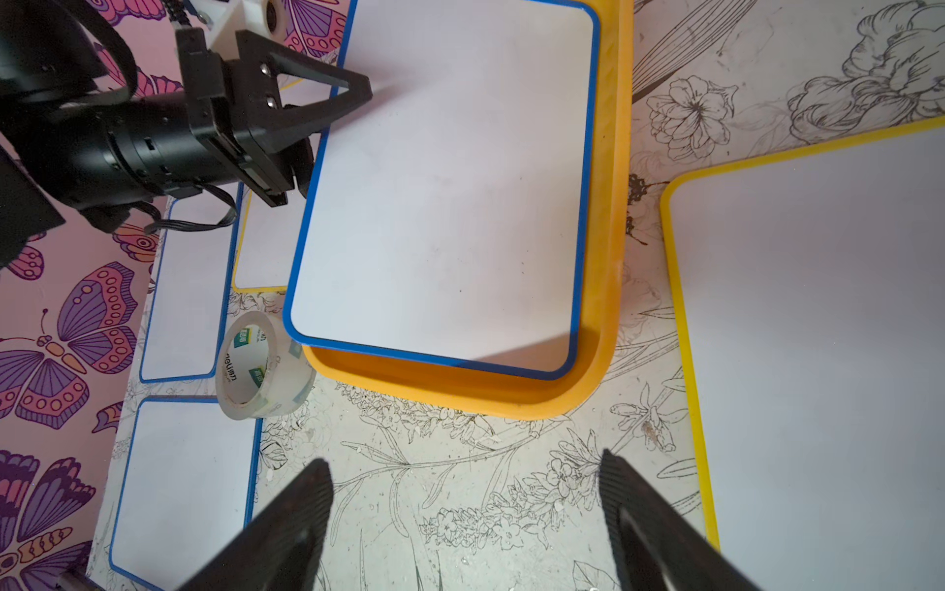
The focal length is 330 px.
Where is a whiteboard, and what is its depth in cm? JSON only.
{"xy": [438, 267], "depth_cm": 22.0}
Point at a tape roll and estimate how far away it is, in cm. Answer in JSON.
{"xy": [277, 395], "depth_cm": 33.3}
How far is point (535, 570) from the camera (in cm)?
23.0
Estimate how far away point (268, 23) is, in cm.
25.1
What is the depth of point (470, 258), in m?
0.22
